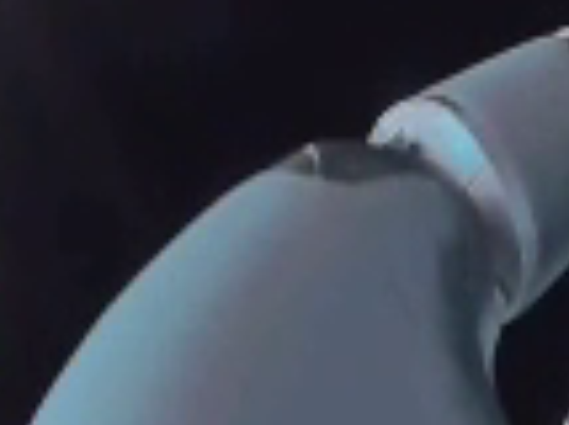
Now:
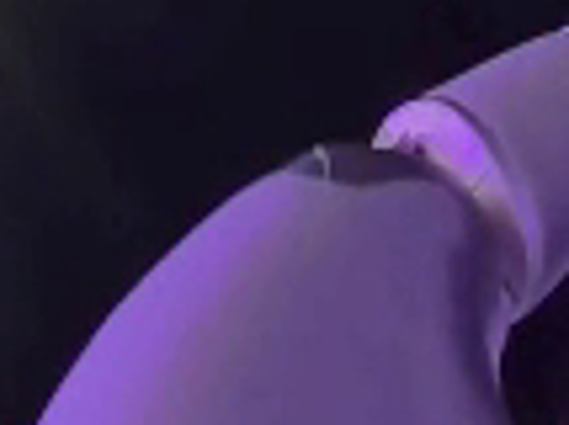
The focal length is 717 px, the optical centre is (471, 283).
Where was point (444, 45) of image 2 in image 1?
[453, 36]
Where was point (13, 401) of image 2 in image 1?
[22, 375]
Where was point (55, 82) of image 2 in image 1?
[71, 60]
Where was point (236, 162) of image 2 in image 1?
[251, 143]
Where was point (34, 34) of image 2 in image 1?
[50, 12]
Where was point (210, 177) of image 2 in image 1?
[224, 158]
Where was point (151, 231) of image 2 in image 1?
[164, 209]
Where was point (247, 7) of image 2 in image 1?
out of view
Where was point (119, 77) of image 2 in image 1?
[135, 56]
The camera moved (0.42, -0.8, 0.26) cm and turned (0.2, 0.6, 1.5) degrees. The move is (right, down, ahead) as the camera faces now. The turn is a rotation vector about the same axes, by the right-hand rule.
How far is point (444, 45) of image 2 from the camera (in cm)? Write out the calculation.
Same point in image 1: (453, 36)
Lens distortion: too large to triangulate
Depth ~ 75.9 cm
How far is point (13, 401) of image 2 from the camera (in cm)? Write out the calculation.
Same point in image 1: (22, 375)
Lens distortion: too large to triangulate
Depth ~ 92.6 cm
